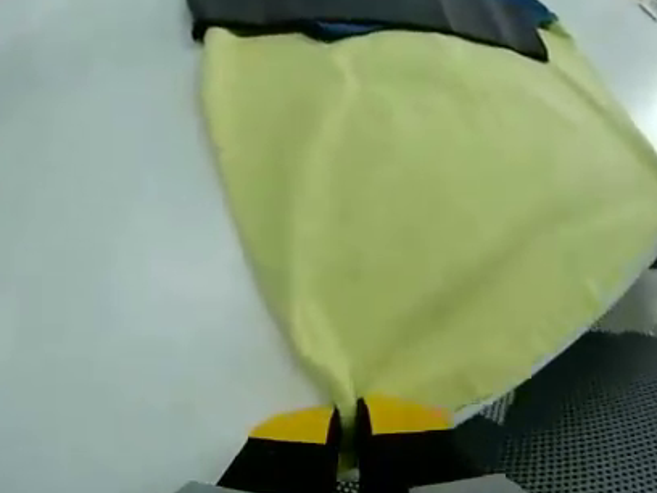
Would you say pixel (277, 47) or pixel (335, 337) is farther from the camera?

Pixel (277, 47)

need distance pixel (277, 347) to the yellow garment at (430, 226)

0.083 meters

Which one's nearer, the yellow garment at (430, 226) or pixel (84, 28)?

The yellow garment at (430, 226)

Is pixel (203, 345) less than 0.06 meters out from the lens? Yes or no?

No

From this vantage point, how far off is pixel (277, 347)?

0.124 meters

Need depth of pixel (385, 392) from the camera.

0.124 meters

Compute the depth of pixel (79, 298) in camera coordinates.

0.119 meters

